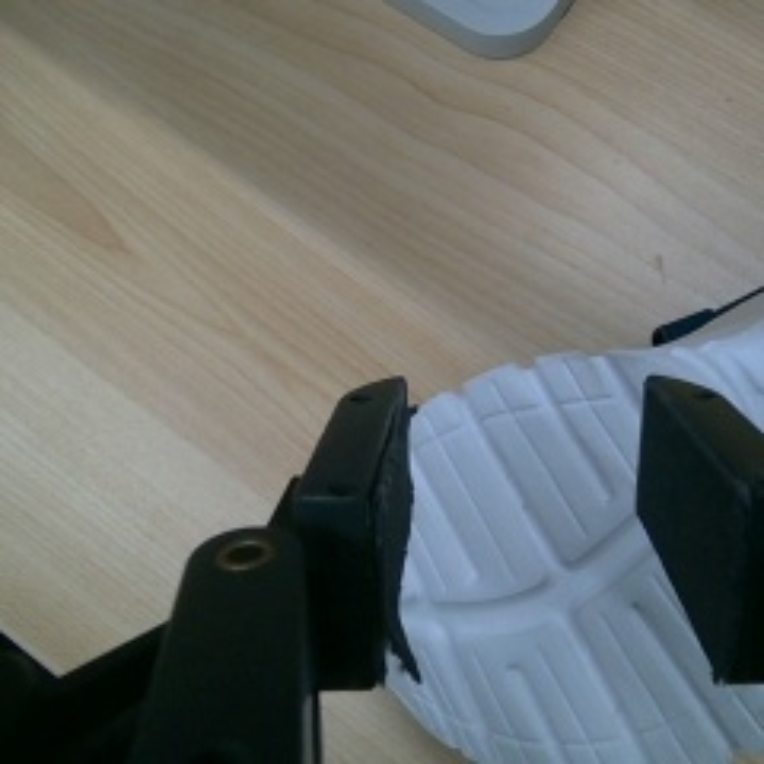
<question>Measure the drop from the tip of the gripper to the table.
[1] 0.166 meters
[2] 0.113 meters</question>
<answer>2</answer>
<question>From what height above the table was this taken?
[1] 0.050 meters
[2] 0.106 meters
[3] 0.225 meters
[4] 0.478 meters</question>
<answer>3</answer>
